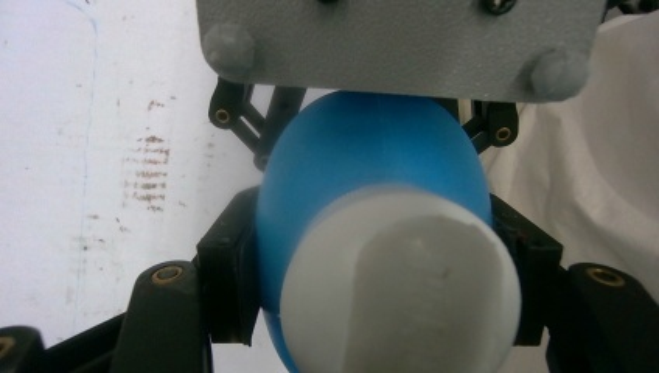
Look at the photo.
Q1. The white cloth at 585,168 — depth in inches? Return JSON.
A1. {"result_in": 13.9}

